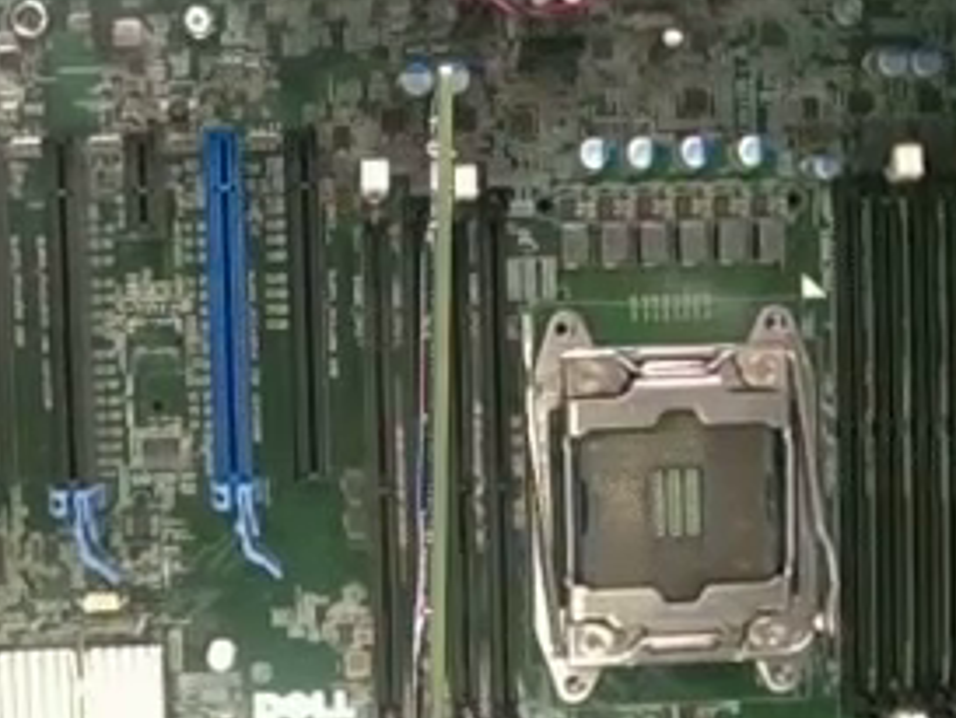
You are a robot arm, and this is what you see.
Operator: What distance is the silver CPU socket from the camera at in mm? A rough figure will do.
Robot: 363 millimeters
